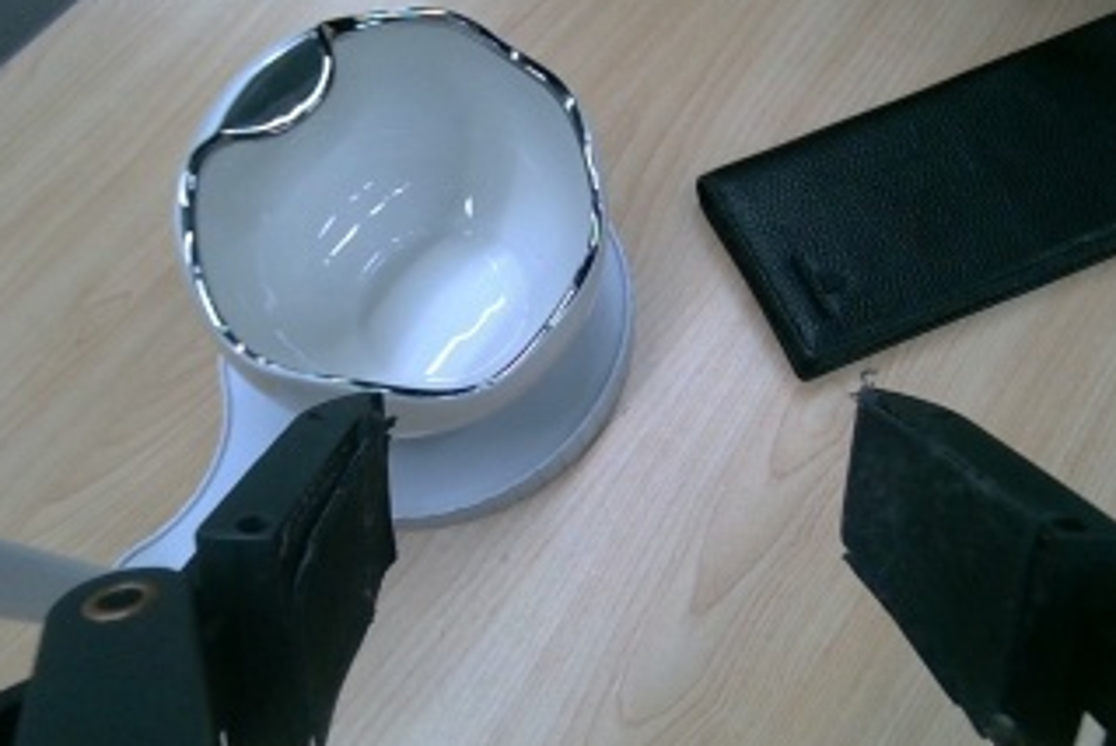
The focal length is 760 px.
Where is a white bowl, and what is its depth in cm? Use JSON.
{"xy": [393, 225], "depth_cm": 29.9}
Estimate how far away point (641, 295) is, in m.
0.305
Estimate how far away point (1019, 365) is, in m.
0.271
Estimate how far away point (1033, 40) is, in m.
0.327
